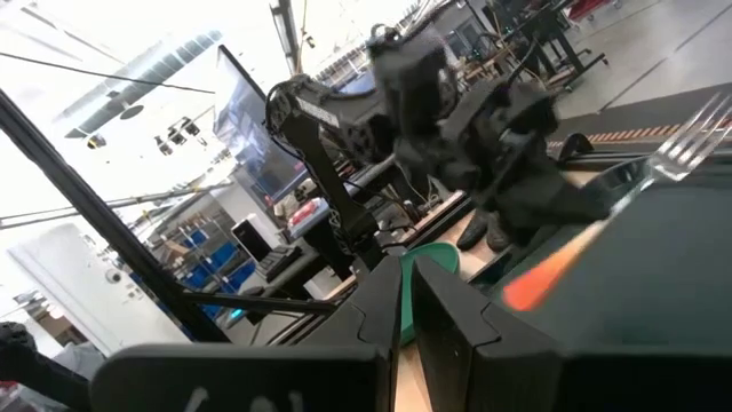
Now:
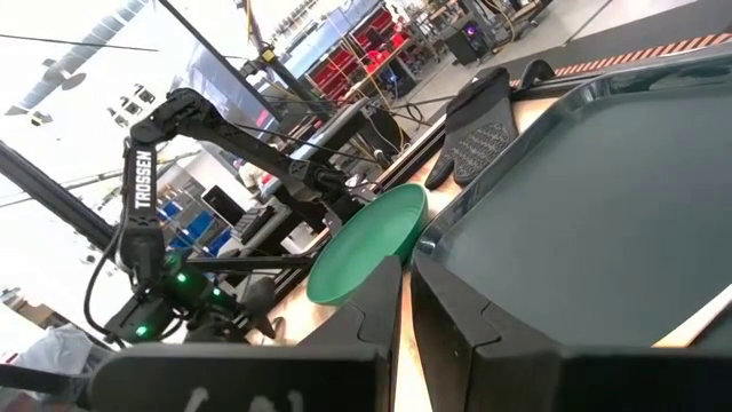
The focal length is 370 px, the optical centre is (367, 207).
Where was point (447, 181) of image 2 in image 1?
[480, 243]
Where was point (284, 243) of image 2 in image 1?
[307, 285]
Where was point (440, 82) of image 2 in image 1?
hidden
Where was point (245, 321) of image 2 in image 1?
hidden
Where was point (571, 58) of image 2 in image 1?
[605, 126]
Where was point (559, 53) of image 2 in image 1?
[594, 120]
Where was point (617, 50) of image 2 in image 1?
[652, 123]
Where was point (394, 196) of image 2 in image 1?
[424, 252]
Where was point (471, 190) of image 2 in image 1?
[506, 257]
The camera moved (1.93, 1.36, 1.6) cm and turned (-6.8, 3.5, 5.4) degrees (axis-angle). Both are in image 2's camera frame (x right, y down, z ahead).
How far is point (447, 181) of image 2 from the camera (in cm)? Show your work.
In image 1: (480, 243)
Lens distortion: small
Without the rotation = (480, 243) rotated by (6.8, -3.5, -5.4) degrees = (456, 189)
Shift in x = 456 - 447 = 9 px, too small to triangulate
Depth: about 62.7 cm
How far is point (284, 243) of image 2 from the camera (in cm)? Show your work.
In image 1: (307, 285)
Lens distortion: small
Without the rotation = (307, 285) rotated by (6.8, -3.5, -5.4) degrees = (290, 247)
Shift in x = 290 - 284 = 6 px, too small to triangulate
Depth: about 111.2 cm
